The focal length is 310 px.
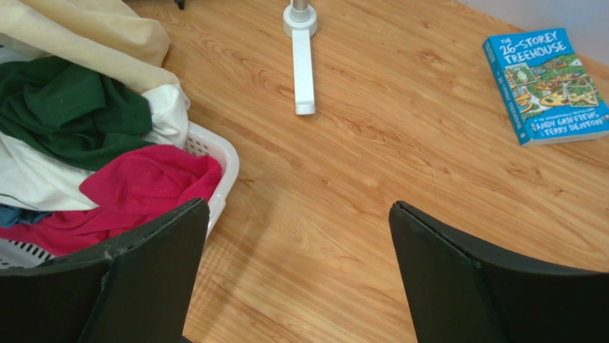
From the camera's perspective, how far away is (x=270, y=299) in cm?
38.6

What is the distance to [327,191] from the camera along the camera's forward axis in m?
0.438

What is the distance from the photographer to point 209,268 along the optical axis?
0.396m

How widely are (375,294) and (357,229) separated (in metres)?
0.085

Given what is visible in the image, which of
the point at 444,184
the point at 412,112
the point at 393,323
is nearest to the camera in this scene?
the point at 393,323

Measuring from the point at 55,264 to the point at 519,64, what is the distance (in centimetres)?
62.8

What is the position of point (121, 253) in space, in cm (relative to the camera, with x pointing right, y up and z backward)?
(-4.8, -2.2, -8.1)

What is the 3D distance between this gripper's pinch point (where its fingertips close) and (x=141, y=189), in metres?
0.240

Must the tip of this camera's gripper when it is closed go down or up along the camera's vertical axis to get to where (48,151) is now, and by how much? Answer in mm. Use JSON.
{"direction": "up", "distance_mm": 36}

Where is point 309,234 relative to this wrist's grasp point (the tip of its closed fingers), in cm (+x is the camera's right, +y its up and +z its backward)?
(1.3, -7.0, -26.7)

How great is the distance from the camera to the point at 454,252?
0.279 ft

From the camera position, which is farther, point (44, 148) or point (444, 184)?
point (444, 184)

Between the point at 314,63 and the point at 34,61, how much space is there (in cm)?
36.2

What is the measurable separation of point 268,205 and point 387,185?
0.565 feet

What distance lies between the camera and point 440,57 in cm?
52.7

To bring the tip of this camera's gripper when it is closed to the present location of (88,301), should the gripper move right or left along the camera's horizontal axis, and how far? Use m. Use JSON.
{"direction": "left", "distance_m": 0.046}

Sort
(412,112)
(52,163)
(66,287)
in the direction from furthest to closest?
(412,112)
(52,163)
(66,287)

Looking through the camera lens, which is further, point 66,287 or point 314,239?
point 314,239

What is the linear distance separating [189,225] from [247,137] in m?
0.346

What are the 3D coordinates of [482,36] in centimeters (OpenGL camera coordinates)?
(32.6, 23.8, -54.8)

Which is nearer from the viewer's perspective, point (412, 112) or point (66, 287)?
point (66, 287)

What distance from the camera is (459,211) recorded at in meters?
0.436

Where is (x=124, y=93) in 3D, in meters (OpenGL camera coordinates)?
(-0.184, 0.078, -0.318)

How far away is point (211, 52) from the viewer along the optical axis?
1.679 feet

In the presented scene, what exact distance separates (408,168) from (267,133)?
0.708ft

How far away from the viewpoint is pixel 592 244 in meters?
0.426

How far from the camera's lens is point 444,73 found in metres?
0.516
